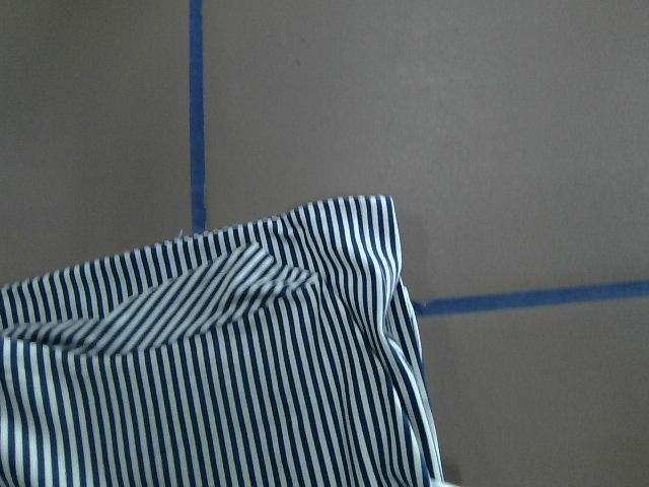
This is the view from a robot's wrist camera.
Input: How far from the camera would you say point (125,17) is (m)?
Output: Point (125,17) sits about 0.340 m away.
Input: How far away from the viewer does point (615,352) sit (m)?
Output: Somewhere near 0.264 m.
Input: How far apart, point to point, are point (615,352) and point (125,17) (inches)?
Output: I get 15.4 in.
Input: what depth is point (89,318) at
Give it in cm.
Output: I'd estimate 26.5 cm.
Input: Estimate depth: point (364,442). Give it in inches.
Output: Roughly 9.5 in from the viewpoint.
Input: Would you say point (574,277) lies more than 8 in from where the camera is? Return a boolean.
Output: true
